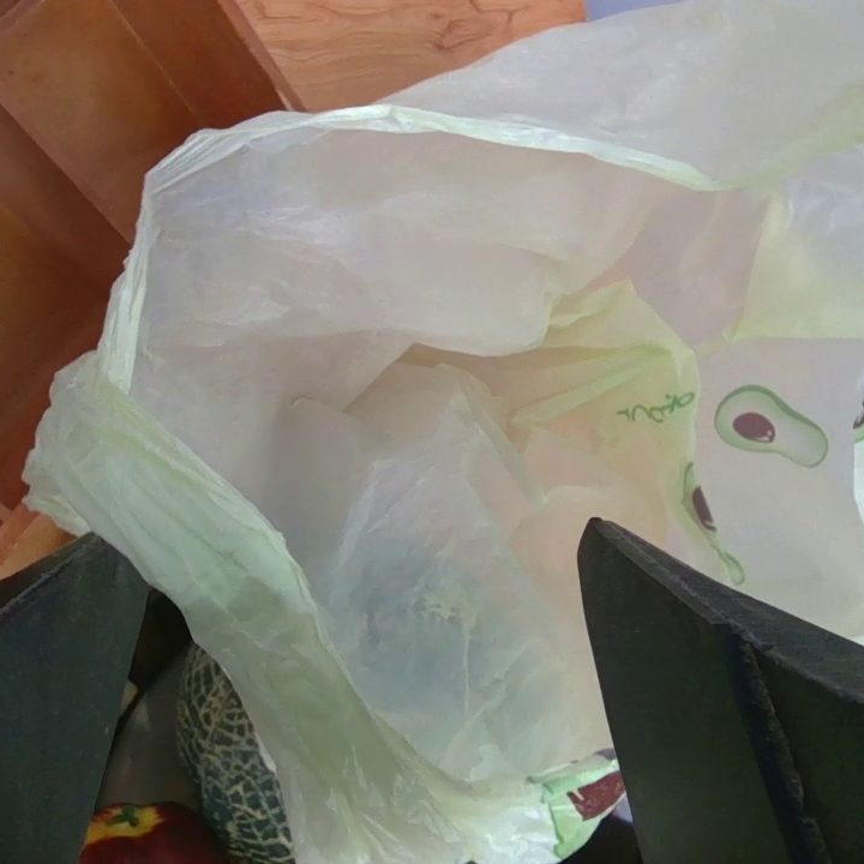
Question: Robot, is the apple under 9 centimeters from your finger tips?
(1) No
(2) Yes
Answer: 1

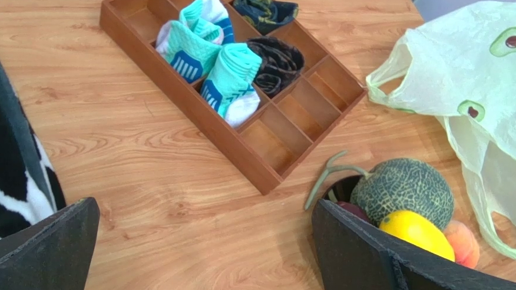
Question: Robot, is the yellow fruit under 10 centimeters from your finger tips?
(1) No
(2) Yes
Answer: 1

